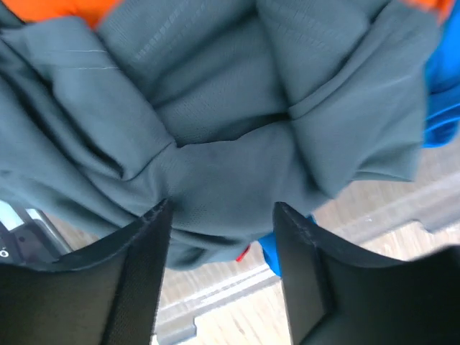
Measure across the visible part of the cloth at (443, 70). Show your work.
Actual size ≈ 8.2 cm
Edge pixels: (441, 145), (445, 24)
Apparent size = √((445 − 441)² + (145 − 24)²) = 121 px
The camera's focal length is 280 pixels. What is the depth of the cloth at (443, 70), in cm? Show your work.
Depth = focal length × actual size ÷ apparent size = 280 × 8.2 ÷ 121 = 19.0 cm
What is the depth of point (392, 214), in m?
0.293
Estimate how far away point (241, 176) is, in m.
0.157
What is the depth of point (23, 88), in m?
0.124
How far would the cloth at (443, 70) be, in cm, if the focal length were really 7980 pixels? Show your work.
Depth = focal length × actual size ÷ apparent size = 7980 × 8.2 ÷ 121 = 540.8 cm
